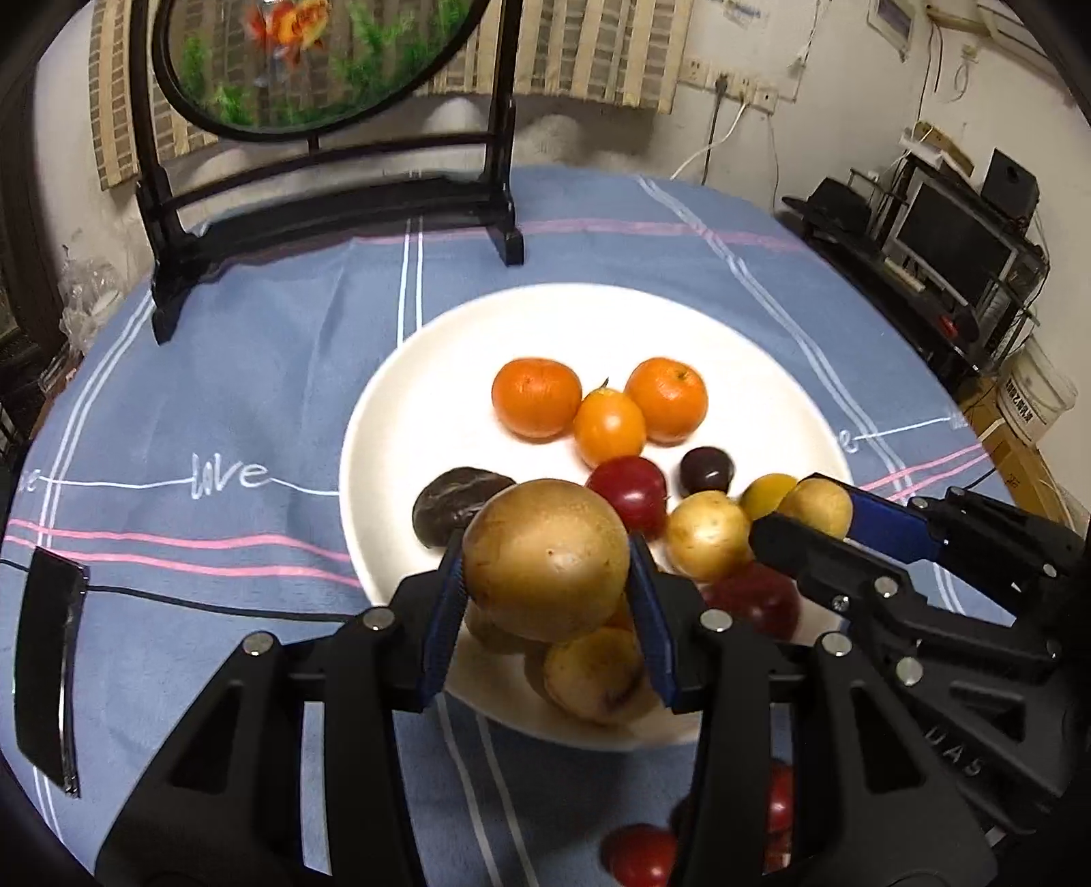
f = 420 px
Question: Tell me how wide the large tan round fruit at x=546, y=560 is.
A. 31 mm
B. 22 mm
C. 44 mm
D. 62 mm
Answer: C

Question: Which of these two is further from the camera: the large tan round fruit at x=546, y=560, the white plate?
A. the white plate
B. the large tan round fruit
Answer: A

Question: How far does the camera sit from the blue cloth?
A. 142 mm
B. 93 mm
C. 217 mm
D. 332 mm
Answer: C

Question: Give the depth of the small yellow fruit at x=819, y=505 relative to the camera.
A. 70 mm
B. 115 mm
Answer: B

